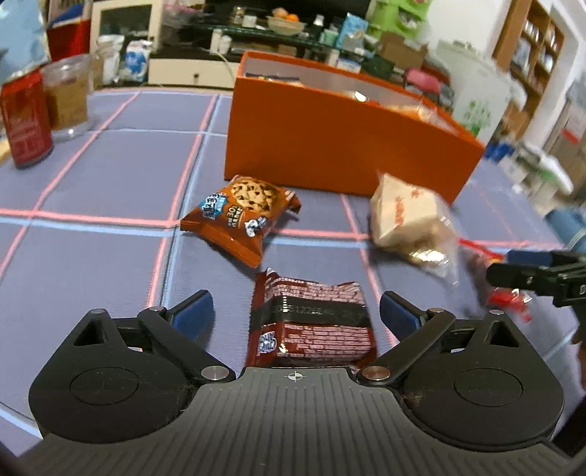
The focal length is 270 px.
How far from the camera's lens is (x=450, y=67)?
60.38 inches

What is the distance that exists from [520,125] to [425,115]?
9.928 ft

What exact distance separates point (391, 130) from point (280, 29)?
4.711ft

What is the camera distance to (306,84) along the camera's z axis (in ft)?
1.137

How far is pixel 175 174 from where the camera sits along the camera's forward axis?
247 millimetres

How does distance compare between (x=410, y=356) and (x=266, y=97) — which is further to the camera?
(x=266, y=97)

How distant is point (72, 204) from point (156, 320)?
0.193 metres

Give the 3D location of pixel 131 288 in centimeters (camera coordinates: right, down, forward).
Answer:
(-11.1, 3.9, 15.4)

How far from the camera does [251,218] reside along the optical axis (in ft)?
0.603

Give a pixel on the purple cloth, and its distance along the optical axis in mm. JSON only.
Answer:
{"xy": [110, 176], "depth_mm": 223}

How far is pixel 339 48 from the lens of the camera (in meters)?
1.307

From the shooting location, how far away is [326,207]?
26.2cm

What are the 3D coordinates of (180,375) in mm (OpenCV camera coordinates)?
(-30, 37, 57)

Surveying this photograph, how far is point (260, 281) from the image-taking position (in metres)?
0.173

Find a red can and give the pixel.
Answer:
(24, 117)

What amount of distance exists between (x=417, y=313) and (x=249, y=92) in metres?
0.195

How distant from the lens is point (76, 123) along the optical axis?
25.0 centimetres

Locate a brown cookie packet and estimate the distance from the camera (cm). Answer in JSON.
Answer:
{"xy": [238, 216], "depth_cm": 18.2}

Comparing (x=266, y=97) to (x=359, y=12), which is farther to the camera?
(x=359, y=12)

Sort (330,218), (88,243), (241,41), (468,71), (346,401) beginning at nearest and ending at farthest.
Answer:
(346,401) → (88,243) → (330,218) → (241,41) → (468,71)

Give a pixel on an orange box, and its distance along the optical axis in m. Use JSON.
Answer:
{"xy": [330, 154], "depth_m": 0.248}

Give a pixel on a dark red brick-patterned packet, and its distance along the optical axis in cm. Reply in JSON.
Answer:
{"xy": [310, 322], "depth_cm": 13.9}
